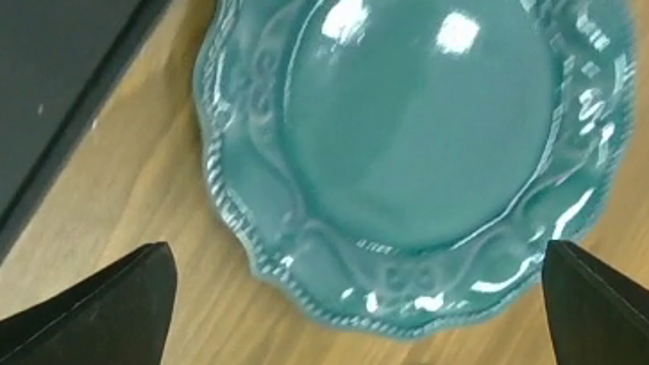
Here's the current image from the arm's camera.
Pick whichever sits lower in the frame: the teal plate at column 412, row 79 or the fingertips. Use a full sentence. The fingertips are lower in the frame.
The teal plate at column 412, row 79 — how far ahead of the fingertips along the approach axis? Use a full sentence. Looking down the gripper's axis, the fingertips are behind the teal plate by 13.8 cm.
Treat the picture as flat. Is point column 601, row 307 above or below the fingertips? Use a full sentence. In the picture, point column 601, row 307 is below the fingertips.
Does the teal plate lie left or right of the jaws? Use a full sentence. In the photo, the teal plate is found to the right of the gripper.
